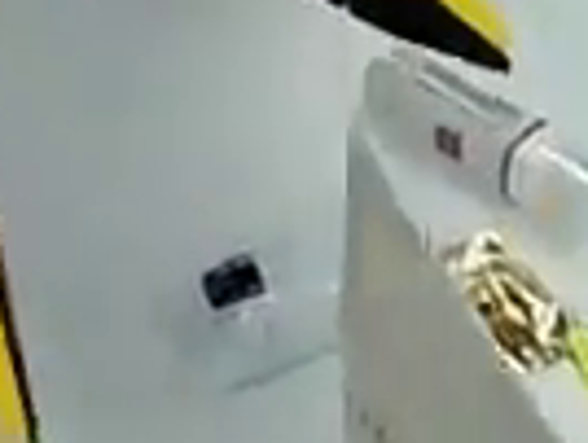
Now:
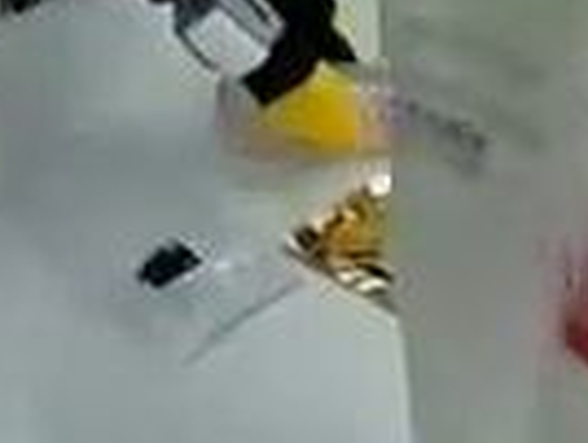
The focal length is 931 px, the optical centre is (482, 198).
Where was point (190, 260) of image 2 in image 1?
[255, 285]
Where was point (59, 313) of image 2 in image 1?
[117, 304]
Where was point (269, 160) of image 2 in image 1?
hidden
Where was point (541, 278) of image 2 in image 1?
out of view
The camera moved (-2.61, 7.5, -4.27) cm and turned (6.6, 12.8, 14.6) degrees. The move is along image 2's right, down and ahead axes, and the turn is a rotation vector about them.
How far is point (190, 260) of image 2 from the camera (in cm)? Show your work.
In image 1: (255, 285)
Lens distortion: too large to triangulate
Depth by eye: about 35.5 cm
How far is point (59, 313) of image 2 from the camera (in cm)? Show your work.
In image 1: (117, 304)
Lens distortion: too large to triangulate
Depth by eye: about 33.3 cm
